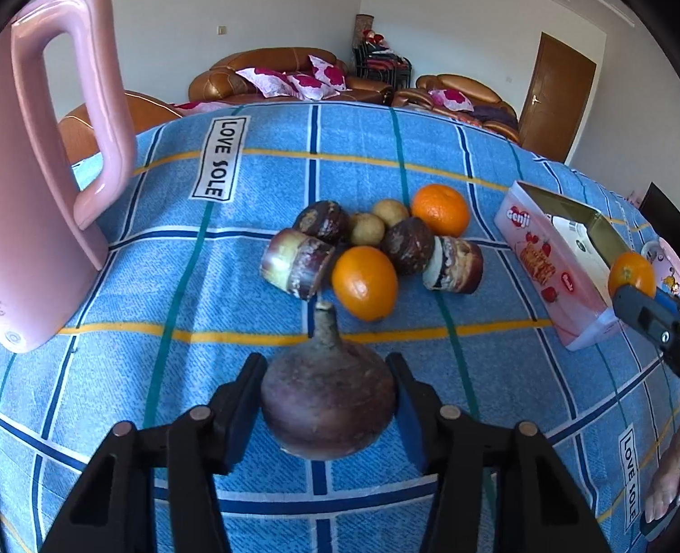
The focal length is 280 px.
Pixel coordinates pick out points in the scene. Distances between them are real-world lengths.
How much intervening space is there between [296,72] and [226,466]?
2916 millimetres

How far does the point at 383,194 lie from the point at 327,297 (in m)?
0.11

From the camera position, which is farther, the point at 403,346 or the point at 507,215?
the point at 507,215

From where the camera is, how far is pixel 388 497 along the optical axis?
0.09 meters

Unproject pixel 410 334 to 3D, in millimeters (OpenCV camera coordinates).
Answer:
(39, 31, 146)

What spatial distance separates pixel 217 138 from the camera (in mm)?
205

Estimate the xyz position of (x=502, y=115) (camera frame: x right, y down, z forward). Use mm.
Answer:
(1983, -1953, 2488)

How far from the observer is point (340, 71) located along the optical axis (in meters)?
2.49

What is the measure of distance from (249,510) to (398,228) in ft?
0.55

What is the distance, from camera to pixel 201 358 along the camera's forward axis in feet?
0.39

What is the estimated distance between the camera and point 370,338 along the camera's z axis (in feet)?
0.46

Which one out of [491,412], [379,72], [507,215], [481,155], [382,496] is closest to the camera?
[382,496]

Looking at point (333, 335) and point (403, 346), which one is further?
point (403, 346)

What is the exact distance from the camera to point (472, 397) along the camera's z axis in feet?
0.40

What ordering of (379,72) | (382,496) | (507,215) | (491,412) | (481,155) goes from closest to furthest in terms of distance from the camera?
(382,496) < (491,412) < (507,215) < (481,155) < (379,72)

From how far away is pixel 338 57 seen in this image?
2.83 meters

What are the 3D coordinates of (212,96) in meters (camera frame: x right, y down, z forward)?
(-0.933, -1.388, 1.606)

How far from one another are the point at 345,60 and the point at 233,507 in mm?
4208

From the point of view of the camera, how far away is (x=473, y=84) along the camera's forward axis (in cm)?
266.4

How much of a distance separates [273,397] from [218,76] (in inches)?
93.87

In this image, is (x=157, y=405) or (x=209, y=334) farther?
(x=209, y=334)

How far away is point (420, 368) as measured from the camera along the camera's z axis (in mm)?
132

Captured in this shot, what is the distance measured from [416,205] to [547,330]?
0.14 m
